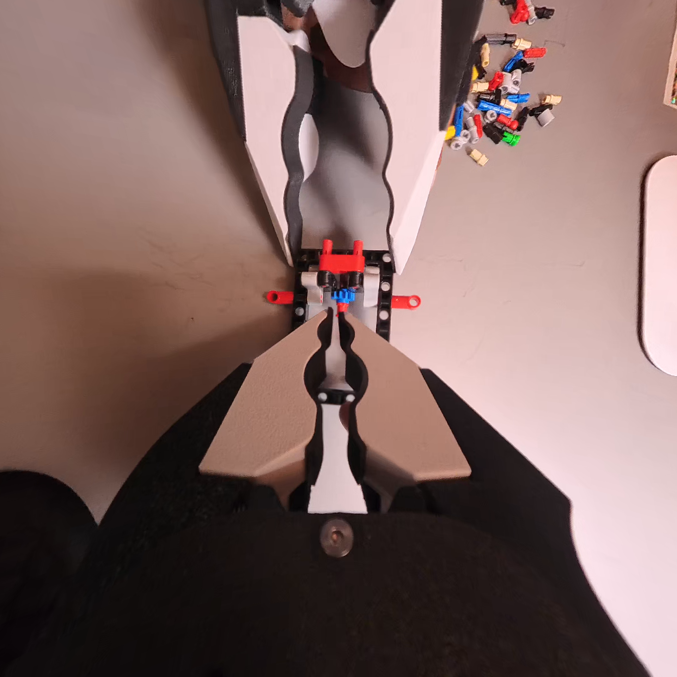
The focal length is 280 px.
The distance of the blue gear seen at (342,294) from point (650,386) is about 9.4 inches.
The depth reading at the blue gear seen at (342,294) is 6.0 inches.
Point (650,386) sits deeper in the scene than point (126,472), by 2.0 inches.
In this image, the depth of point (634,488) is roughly 7.9 inches.
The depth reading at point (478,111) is 7.9 inches.
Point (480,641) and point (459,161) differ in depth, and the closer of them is point (480,641).
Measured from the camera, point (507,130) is 7.8 inches away.
